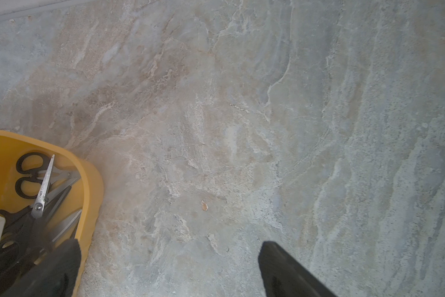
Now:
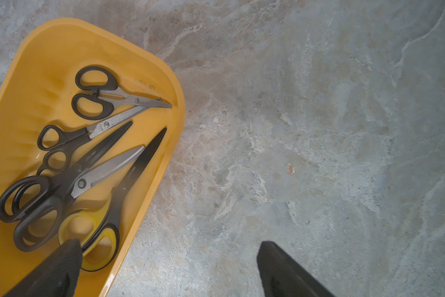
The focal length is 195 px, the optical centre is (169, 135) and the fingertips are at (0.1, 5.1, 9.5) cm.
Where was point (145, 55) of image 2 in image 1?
[58, 150]
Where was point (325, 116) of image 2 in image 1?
[222, 155]
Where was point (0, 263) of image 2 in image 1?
out of view
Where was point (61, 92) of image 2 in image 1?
[5, 180]
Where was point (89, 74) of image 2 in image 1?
[28, 159]
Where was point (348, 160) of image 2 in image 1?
[248, 188]
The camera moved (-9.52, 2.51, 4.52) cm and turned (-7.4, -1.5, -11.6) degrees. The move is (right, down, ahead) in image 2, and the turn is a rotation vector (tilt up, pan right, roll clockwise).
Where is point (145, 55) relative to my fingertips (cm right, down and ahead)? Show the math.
Match in image 1: (58, 150)
Lens distortion: small
With the camera's turn undone = (58, 150) rotated by (7.4, 1.5, 11.6) degrees = (66, 103)
Disparity in x = 66 - 145 = -79 px
Pixels from centre = 66 - 169 = -103 px
Depth = (focal length · move right - pixels from centre · move ahead) / disparity = (195 · (-9.52) - (-103) · 4.52) / (-79) = (-1856.4 - (-465.56)) / (-79) = -1390.84 / (-79) = 17.6 cm
Right of the camera ≈ -2.2 cm
Down from the camera ≈ -6.7 cm
Offset = (right, down, depth) - fingertips = (-2.2, -6.7, 17.6) - (0.1, 5.1, 9.5) = (-2.3, -11.8, 8.1) cm
Is that point where the fingertips would close? no
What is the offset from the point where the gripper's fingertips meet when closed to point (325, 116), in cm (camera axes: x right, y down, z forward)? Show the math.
Match in image 1: (222, 155)
Lens distortion: small
With the camera's turn undone = (222, 155) rotated by (7.4, 1.5, 11.6) degrees = (224, 141)
Disparity in x = 224 - 325 = -101 px
Pixels from centre = 224 - 169 = 55 px
Depth = (focal length · move right - pixels from centre · move ahead) / disparity = (195 · (-9.52) - 55 · 4.52) / (-101) = (-1856.4 - 248.6) / (-101) = -2105 / (-101) = 20.8 cm
Right of the camera ≈ 16.7 cm
Down from the camera ≈ -1.9 cm
Offset = (right, down, depth) - fingertips = (16.7, -1.9, 20.8) - (0.1, 5.1, 9.5) = (16.6, -7.0, 11.3) cm
Is that point where the fingertips would close? no
